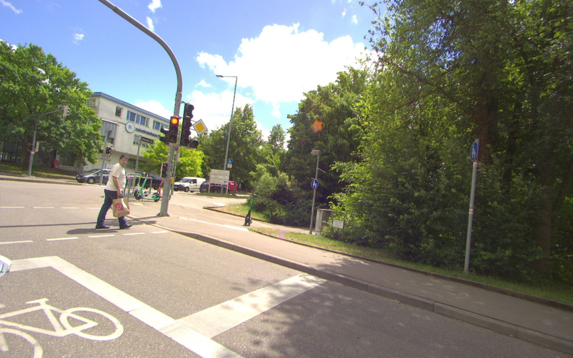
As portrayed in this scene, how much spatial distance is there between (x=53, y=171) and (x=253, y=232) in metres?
36.6

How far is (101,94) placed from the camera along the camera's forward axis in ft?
123

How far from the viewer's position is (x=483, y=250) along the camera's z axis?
7326 mm

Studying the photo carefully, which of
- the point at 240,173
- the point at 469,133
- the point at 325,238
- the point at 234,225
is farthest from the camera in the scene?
the point at 240,173

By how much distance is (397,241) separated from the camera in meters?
7.94

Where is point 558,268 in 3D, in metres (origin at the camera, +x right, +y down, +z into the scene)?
(7.26, 2.10, 7.91)

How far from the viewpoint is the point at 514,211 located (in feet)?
23.3

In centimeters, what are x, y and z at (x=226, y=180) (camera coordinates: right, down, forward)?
(-518, -57, 2471)

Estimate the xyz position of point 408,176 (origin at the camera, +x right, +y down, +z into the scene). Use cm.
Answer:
(331, -29, 808)

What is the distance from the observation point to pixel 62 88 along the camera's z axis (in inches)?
1227

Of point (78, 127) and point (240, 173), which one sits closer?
point (240, 173)

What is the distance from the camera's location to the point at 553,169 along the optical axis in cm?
772

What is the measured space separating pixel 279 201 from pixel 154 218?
1235cm

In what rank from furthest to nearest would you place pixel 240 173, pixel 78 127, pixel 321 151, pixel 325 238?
pixel 78 127 > pixel 240 173 > pixel 321 151 > pixel 325 238

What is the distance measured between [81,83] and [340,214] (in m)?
30.6

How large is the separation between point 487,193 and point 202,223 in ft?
26.1

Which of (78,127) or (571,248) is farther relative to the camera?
(78,127)

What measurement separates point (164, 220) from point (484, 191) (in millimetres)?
8698

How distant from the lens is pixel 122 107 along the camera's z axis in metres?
40.7

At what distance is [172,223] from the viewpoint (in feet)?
27.8

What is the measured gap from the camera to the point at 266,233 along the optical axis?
9.32 metres

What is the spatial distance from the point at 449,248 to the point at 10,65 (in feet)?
125

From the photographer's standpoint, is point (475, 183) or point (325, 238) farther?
point (325, 238)
